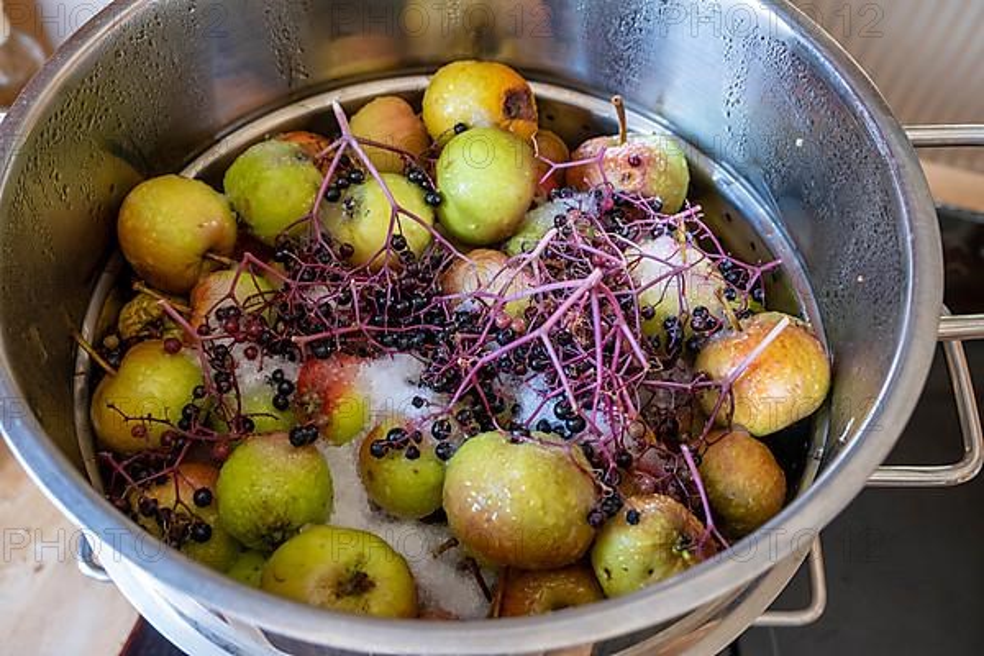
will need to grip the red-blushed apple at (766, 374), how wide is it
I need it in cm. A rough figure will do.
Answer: 6 cm
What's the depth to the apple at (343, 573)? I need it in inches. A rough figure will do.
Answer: 24 in
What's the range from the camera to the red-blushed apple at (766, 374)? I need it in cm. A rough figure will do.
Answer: 68 cm
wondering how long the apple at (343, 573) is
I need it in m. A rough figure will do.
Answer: 0.06 m
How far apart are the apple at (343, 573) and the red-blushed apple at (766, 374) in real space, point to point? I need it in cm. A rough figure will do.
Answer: 20 cm
